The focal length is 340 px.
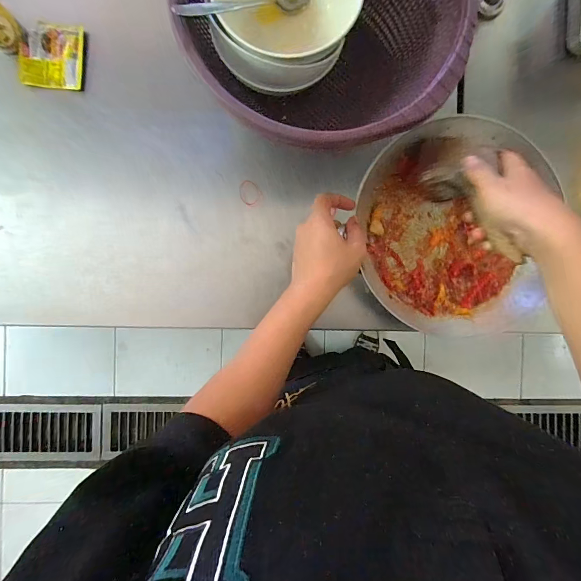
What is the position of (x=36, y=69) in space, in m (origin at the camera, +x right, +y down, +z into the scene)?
(-0.340, -0.296, 0.461)

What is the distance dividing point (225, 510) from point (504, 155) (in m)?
0.429

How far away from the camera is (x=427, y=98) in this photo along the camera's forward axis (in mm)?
357

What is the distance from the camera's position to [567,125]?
57.6 cm

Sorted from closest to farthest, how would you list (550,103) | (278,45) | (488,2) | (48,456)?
(278,45) → (488,2) → (550,103) → (48,456)

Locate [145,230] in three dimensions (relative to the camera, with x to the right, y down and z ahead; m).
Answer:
(-0.201, -0.083, 0.478)

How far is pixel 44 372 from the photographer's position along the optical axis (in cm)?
127.7

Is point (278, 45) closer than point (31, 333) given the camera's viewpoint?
Yes

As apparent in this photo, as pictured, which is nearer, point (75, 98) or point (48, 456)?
point (75, 98)

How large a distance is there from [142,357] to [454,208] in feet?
3.768

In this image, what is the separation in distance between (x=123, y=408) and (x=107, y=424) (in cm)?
7.3

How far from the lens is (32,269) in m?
0.472

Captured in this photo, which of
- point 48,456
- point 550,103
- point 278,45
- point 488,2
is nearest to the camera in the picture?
point 278,45

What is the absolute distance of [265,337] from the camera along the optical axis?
13.81 inches

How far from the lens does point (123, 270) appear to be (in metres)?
0.478

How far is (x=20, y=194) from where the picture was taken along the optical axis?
474 mm

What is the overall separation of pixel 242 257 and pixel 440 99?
300mm

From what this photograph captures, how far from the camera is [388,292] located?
0.466 m

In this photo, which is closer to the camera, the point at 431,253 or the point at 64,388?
the point at 431,253

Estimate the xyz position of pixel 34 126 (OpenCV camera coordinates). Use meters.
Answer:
(-0.352, -0.225, 0.473)

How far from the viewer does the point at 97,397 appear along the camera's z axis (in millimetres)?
1258

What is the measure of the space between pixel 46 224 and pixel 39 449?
1.149 meters

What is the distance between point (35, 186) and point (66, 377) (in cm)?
105.4
